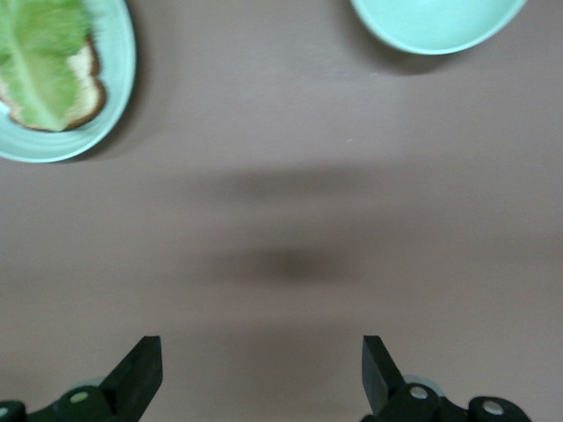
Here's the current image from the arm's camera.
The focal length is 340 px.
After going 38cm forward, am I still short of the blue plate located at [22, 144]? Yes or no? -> No
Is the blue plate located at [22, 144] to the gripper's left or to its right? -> Left
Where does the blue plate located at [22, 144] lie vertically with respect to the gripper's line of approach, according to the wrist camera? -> Up by 11.4cm
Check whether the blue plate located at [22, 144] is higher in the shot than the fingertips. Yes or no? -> Yes
